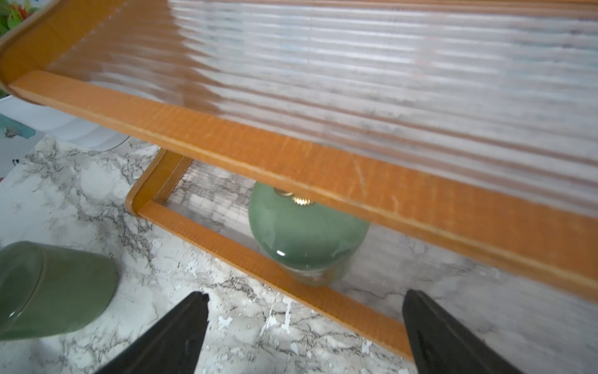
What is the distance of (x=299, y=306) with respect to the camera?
201mm

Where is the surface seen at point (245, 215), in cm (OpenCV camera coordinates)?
(-6.5, 3.3, 24.7)

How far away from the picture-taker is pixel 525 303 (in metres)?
0.172

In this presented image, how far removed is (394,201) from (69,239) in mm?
401

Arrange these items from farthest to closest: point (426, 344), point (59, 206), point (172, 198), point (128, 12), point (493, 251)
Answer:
point (59, 206) > point (172, 198) > point (128, 12) > point (426, 344) > point (493, 251)

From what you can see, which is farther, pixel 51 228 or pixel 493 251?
pixel 51 228

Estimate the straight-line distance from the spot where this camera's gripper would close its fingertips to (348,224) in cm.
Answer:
4.7

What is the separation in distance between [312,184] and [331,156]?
13 millimetres

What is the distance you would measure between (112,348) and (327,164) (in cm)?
29.2

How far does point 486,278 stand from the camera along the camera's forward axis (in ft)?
0.603

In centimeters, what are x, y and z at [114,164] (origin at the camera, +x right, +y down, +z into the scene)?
(-28.6, -3.1, 32.1)

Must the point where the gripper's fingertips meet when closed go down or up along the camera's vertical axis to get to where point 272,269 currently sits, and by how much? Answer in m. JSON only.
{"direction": "down", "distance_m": 0.023}

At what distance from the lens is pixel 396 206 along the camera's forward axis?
68mm

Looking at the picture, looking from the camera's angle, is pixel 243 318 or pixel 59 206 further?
pixel 59 206

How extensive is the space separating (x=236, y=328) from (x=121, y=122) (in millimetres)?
187

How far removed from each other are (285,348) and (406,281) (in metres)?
0.124

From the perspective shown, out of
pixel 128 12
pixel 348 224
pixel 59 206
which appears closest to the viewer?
pixel 348 224

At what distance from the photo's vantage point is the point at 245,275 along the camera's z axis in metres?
0.221

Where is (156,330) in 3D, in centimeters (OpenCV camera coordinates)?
(-4.9, 4.6, 7.2)

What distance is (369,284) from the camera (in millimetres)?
196

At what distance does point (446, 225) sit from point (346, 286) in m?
0.157

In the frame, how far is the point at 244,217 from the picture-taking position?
0.806ft

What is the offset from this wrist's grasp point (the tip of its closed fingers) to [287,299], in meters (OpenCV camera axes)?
(-0.013, 0.053, 0.110)

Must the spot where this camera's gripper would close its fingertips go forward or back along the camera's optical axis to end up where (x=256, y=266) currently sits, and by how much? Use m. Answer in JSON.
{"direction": "forward", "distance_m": 0.105}

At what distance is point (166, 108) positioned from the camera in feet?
0.345

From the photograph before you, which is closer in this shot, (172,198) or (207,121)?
(207,121)

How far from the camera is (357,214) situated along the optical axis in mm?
74
